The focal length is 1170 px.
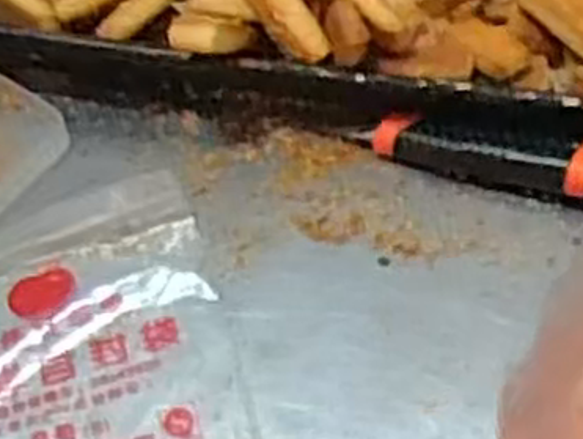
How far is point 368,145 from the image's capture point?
2.127ft

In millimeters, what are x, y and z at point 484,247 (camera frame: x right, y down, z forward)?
(102, 15, 611)

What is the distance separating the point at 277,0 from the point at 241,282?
0.493 feet

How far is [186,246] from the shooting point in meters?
0.634

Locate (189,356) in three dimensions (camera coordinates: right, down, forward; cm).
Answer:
(-5.2, 7.0, 59.8)

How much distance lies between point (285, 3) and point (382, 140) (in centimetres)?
8.8

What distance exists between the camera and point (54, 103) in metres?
0.698

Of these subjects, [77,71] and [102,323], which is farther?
[77,71]

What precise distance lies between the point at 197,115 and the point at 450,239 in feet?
0.545

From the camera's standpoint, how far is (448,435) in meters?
0.555

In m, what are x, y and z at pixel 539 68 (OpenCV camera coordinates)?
(0.139, -0.085, 0.658)

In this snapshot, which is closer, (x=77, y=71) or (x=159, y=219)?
(x=159, y=219)

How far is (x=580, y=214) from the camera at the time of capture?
1.982 ft

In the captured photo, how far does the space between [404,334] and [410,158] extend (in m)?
0.104

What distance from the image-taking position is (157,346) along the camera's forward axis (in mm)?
605

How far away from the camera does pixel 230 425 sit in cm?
57.0

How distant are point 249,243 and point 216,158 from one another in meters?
0.060

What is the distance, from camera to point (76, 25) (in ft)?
2.261

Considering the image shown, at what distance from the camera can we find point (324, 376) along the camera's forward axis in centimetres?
58.3

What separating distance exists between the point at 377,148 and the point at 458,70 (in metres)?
0.060
